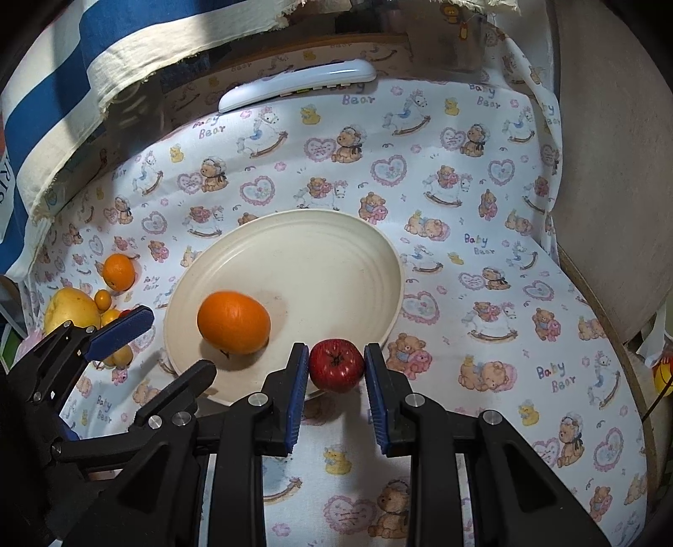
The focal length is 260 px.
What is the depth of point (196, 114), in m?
0.242
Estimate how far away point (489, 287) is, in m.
0.211
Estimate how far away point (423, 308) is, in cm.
18.8
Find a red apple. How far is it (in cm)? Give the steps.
Position in the image: (337, 364)
Opposite edges: (336, 338), (336, 393)
Size in the image = 393 - 338 = 55 px
True size: about 2.5 cm
Depth = focal length * true size / size in the image = 260 * 2.5 / 55 = 11.8 cm
